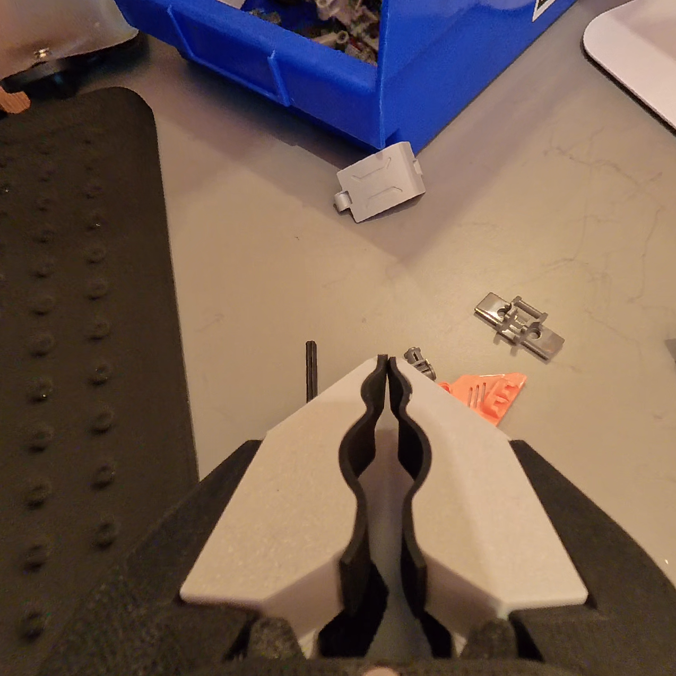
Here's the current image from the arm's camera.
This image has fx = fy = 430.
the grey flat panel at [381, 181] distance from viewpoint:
21.7 cm
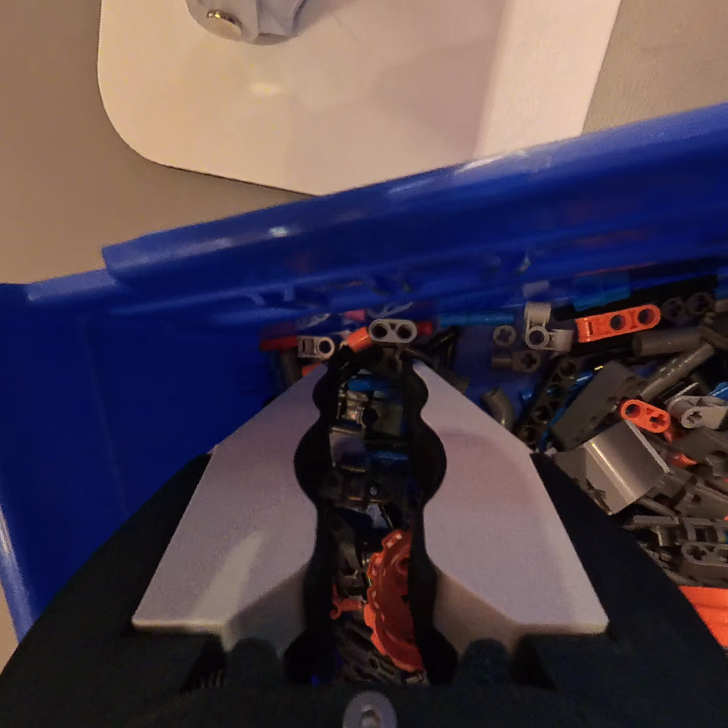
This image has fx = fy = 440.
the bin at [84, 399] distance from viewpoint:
9.8 cm
